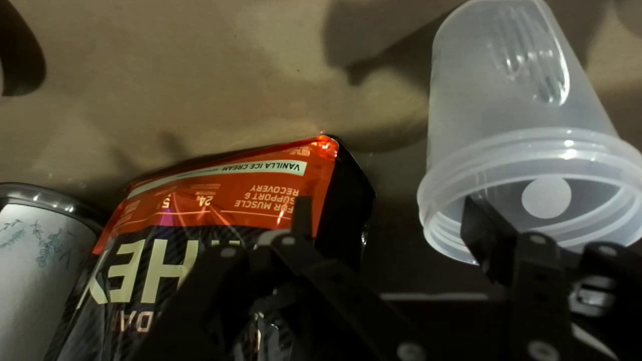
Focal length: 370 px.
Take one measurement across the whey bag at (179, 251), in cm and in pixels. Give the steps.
Real size ≈ 31.8 cm
Edge pixels: (71, 295), (364, 177)
Apparent size = √((364 − 71)² + (295 − 177)²) = 316 px
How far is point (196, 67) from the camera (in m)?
0.29
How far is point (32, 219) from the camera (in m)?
0.50
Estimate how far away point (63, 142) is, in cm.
39.8
